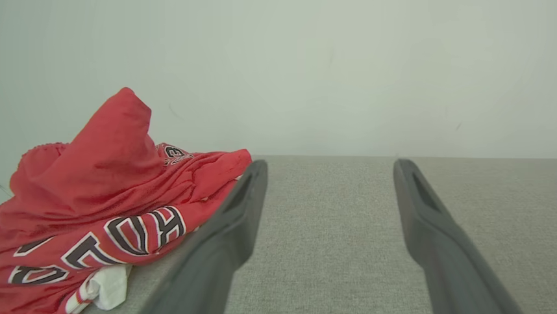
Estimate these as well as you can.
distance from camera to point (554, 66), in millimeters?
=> It's roughly 512 millimeters from the lens.
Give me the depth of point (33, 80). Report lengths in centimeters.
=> Roughly 68.0 centimeters.
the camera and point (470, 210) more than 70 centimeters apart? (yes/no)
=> no
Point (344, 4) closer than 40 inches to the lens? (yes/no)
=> yes
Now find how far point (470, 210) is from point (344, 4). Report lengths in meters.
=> 0.400 meters or so.
